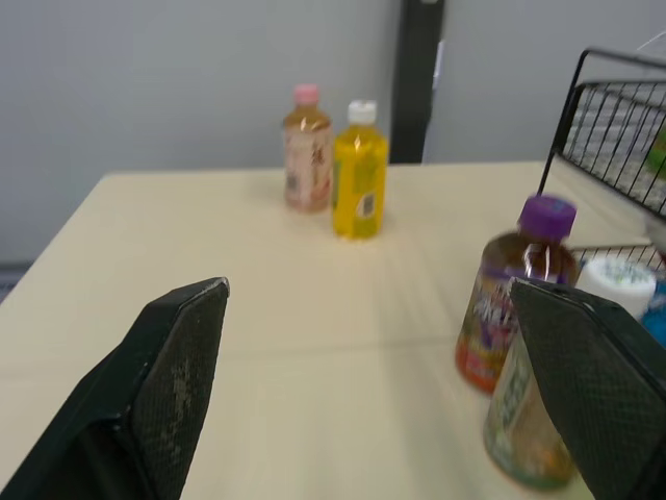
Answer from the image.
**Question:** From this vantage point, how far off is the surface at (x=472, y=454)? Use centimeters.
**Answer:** 27.4 centimeters.

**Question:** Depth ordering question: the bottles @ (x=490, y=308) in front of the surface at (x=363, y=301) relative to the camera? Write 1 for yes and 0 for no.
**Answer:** 1

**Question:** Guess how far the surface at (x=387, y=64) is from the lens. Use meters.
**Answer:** Its depth is about 0.738 meters.

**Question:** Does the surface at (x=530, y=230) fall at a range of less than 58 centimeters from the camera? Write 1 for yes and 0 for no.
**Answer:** 1

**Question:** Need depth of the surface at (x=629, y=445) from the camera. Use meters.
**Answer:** I'd say 0.063 meters.

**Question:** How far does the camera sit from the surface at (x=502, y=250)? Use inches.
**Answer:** About 10.5 inches.

